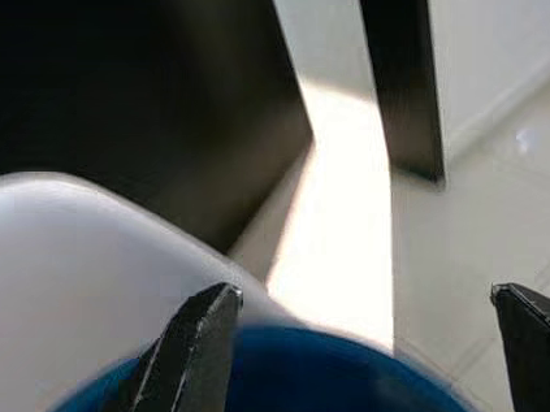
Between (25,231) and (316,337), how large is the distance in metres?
0.223

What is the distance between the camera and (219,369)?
0.093m

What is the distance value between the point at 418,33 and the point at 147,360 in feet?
3.541

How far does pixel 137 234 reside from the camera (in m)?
0.418

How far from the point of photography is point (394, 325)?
109.9 cm

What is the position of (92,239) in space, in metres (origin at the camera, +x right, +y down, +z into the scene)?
(-0.136, 0.026, 0.408)

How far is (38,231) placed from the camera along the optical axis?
394 millimetres

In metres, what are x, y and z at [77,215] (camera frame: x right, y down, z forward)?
(-0.146, 0.007, 0.405)

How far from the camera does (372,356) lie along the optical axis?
0.292 metres

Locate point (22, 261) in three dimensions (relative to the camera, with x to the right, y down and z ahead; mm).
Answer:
(-178, 40, 388)

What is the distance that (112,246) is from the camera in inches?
16.23

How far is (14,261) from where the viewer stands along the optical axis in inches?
15.20

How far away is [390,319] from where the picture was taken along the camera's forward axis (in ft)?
3.663

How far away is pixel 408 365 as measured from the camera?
0.272 meters
